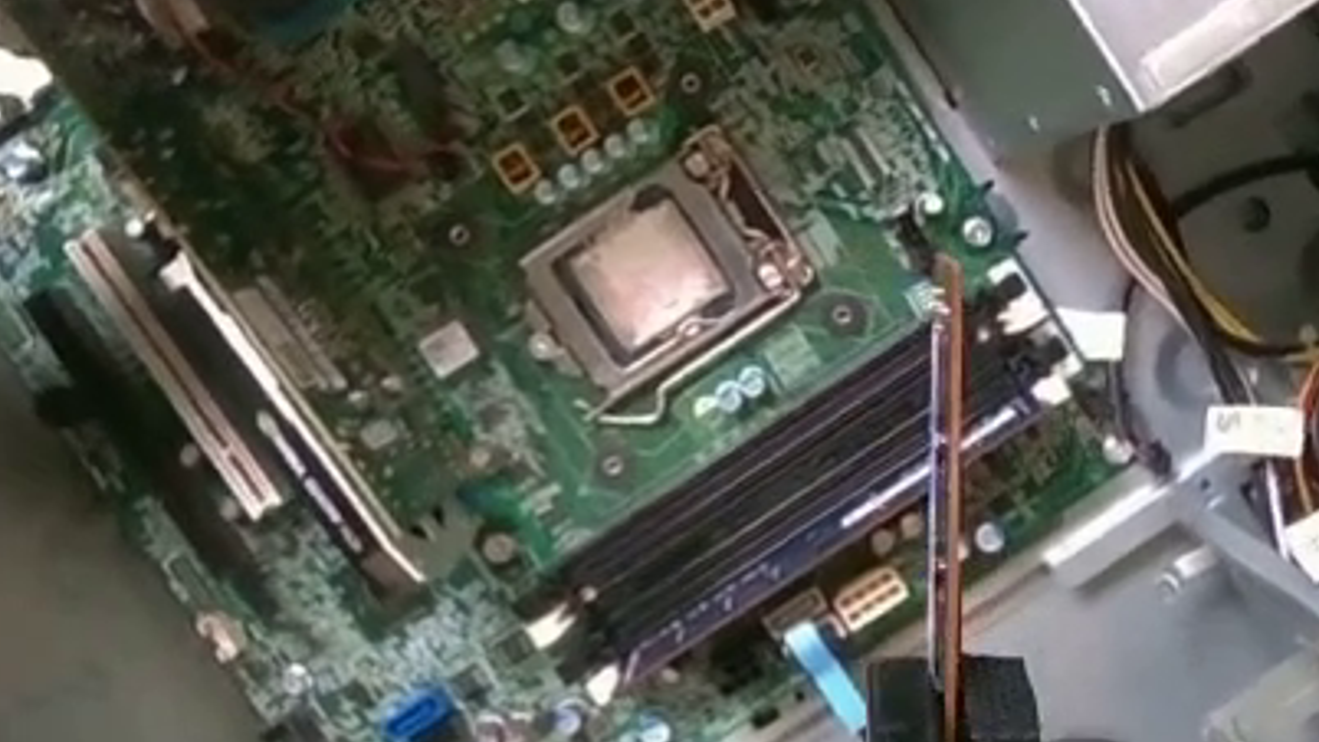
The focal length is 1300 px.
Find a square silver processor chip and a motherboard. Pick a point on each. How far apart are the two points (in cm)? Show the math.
Square silver processor chip: at (661, 277), depth ≈ 35.0 cm
Motherboard: at (470, 303), depth ≈ 35.3 cm
Difference across the image ≈ 5.3 cm
Depth difference = 35.3 - 35.0 = 0.3 cm
Straight-line distance = √(difference across the image² + depth difference²) = √(5.3² + 0.3²) = 5.3 cm
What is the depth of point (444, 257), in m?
0.352
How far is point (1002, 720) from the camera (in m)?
0.146
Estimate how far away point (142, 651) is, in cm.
33.0
